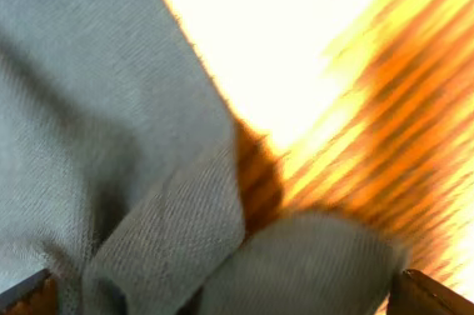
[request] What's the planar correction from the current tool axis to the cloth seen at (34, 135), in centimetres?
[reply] 5.5 centimetres left / 2.5 centimetres up
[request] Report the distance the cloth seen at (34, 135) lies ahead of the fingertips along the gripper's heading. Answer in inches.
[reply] 1.3 inches
